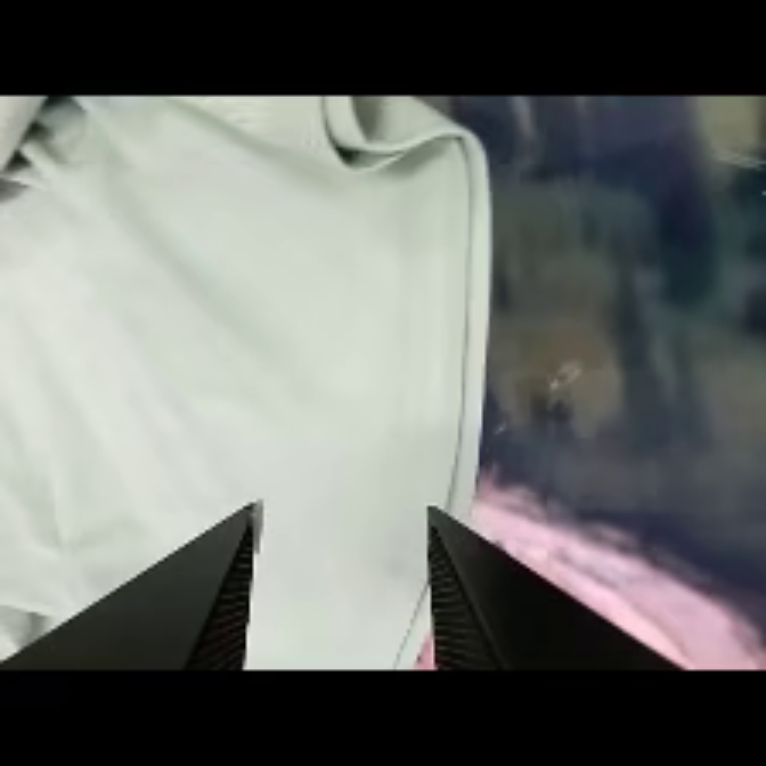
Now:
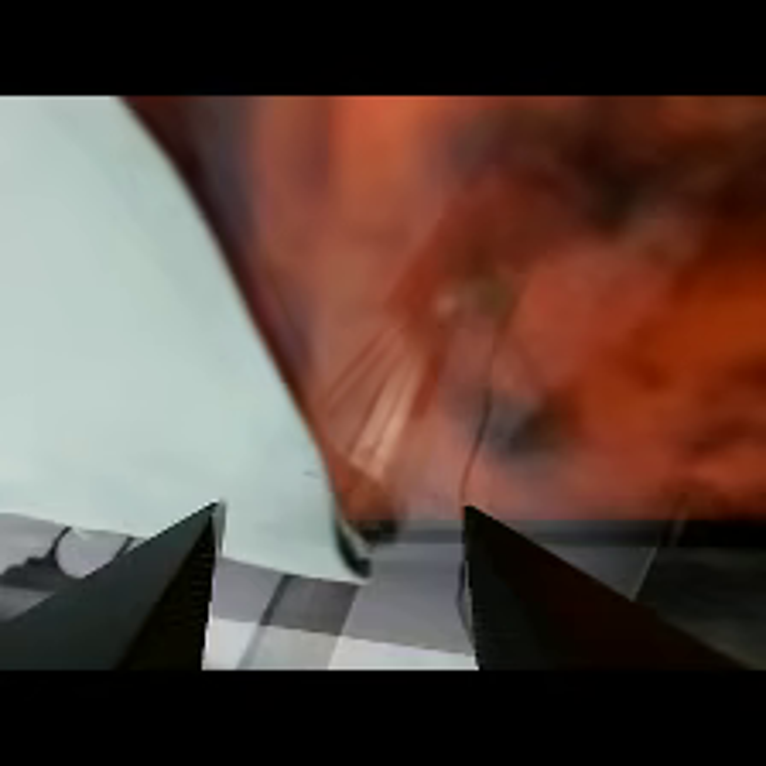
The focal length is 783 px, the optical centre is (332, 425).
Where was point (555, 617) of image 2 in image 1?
on the gripper
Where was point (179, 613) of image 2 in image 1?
on the gripper
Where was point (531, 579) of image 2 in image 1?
on the gripper
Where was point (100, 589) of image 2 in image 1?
on the gripper
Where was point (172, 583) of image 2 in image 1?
on the gripper
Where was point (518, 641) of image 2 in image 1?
on the gripper
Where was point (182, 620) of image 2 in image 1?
on the gripper
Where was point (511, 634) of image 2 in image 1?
on the gripper
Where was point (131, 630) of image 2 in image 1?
on the gripper
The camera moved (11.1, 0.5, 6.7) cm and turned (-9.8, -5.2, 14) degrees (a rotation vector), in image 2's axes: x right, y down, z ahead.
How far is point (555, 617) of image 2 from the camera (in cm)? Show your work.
In image 1: it moves with the camera, so can't triangulate
Depth by eye ≈ 13.9 cm
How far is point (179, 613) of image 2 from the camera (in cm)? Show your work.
In image 1: it moves with the camera, so can't triangulate
Depth by eye ≈ 16.4 cm
